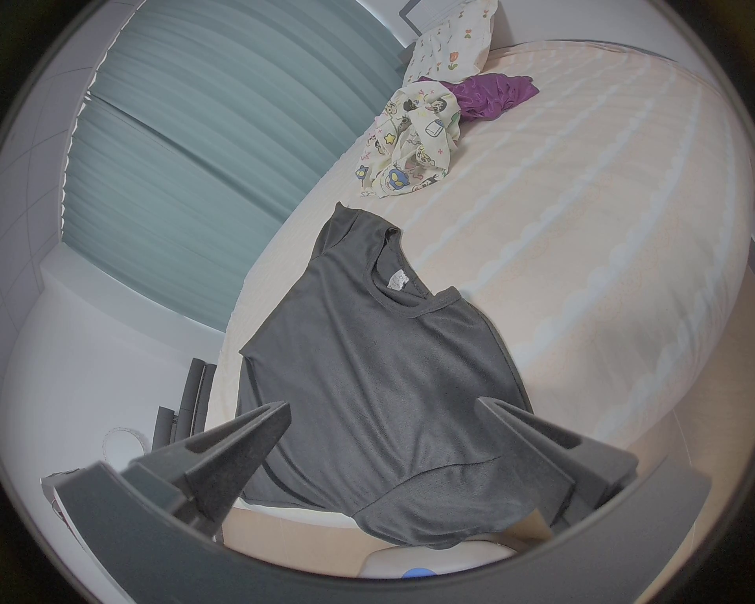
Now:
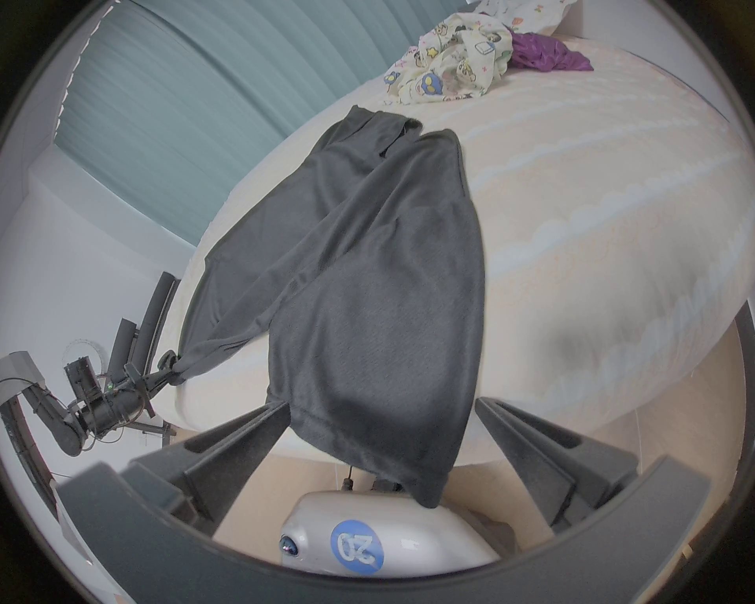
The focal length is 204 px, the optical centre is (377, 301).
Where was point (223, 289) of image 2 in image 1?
[265, 393]
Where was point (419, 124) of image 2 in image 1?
[397, 230]
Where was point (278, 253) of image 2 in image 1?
[309, 367]
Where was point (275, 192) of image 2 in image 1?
[290, 297]
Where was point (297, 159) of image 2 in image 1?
[301, 257]
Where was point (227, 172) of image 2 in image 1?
[237, 260]
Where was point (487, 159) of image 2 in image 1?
[458, 272]
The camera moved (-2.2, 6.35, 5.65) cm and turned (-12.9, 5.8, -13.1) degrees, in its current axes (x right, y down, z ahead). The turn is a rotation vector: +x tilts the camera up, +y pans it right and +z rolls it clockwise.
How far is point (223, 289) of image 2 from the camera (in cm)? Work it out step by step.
Match in image 1: (265, 393)
Lens distortion: too large to triangulate
Depth by eye ~ 29.4 cm
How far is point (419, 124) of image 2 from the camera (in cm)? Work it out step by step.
Match in image 1: (397, 230)
Lens distortion: too large to triangulate
Depth by eye ~ 20.8 cm
